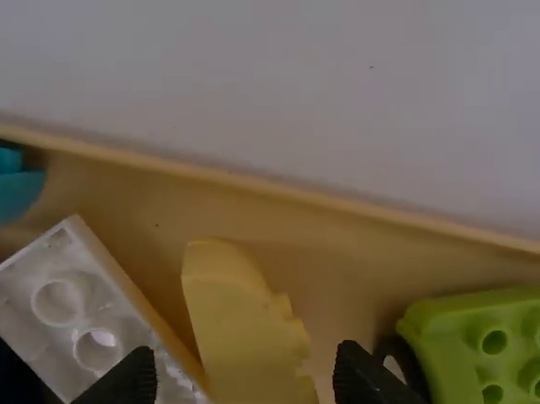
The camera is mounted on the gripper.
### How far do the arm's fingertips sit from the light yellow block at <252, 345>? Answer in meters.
0.011 m

